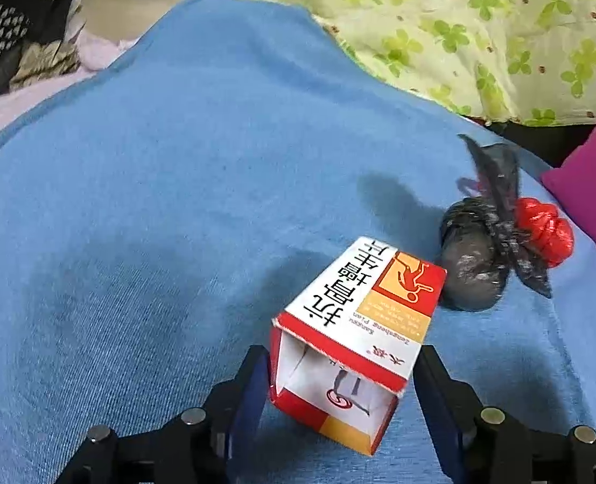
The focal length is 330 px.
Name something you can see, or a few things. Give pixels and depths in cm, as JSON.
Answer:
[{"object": "blue blanket", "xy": [123, 221], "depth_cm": 18.3}, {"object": "knotted black bag", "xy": [478, 253], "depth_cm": 16.8}, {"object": "red knotted bag", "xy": [544, 233], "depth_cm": 24.3}]

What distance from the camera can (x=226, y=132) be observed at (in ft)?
0.920

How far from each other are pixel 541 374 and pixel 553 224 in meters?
0.150

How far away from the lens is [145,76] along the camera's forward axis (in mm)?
342

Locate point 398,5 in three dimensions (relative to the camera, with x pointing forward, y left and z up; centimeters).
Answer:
(64.7, -22.6, 60.5)

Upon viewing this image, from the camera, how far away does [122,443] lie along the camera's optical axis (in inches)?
2.68

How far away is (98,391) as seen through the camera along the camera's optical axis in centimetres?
11.3

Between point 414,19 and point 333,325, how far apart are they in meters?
0.853

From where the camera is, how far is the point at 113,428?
0.343ft

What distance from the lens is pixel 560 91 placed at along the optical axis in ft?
1.768

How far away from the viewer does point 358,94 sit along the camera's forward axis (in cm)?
42.0

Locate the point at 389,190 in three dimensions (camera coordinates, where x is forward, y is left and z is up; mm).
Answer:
(276, -78, 45)

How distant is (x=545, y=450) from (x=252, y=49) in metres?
0.503

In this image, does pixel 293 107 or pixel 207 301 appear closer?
pixel 207 301

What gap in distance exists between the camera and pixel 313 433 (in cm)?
12.6

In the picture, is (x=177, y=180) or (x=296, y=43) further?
(x=296, y=43)

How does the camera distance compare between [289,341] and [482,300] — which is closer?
[289,341]

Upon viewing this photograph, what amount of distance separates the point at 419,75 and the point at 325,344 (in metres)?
0.747
